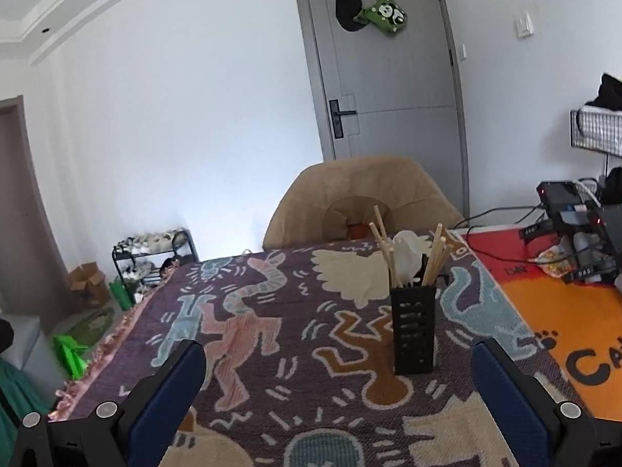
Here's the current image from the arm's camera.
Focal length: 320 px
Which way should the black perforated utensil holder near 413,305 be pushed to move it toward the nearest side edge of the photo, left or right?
right
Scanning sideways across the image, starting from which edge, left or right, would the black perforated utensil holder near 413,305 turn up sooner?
right
